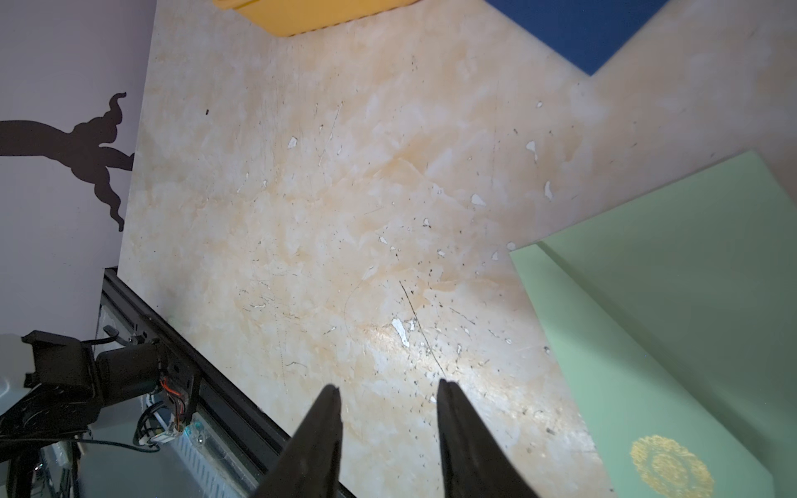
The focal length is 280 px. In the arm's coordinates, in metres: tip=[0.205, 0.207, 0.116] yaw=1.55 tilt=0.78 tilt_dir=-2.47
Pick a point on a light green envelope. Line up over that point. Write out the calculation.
Light green envelope: pixel (668, 323)
Where the gripper would land: (475, 338)
Error right in the image ≈ 0.094 m
Error up in the image ≈ 0.019 m
Image right, in the arm's axes = (cos(yaw), sin(yaw)) = (cos(1.55), sin(1.55)) = (0.021, 1.000)
Image up, in the arm's axes = (-sin(yaw), cos(yaw)) = (-1.000, 0.021)
Move = error right × image right + error up × image up = 0.094 × (0.021, 1.000) + 0.019 × (-1.000, 0.021) = (-0.017, 0.094) m
New position = tip + move = (0.205, 0.207) + (-0.017, 0.094) = (0.188, 0.301) m
Length of the move = √((-0.017)² + 0.094²) = 0.096 m
Lined up already (within 0.02 m)? 0.096 ≥ 0.02, so no
